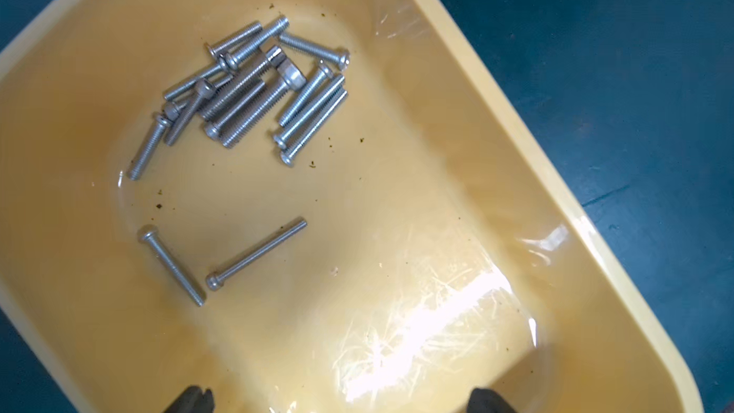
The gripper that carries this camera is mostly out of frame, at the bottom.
Question: In the wrist view, how should the gripper be shifted to sit in line with the short screw near (287, 155)?
Answer: Left: 1.0 in / up: 1.4 in.

Question: how far till the fingertips are even with the short screw near (287, 155)
Answer: Roughly 3.7 in.

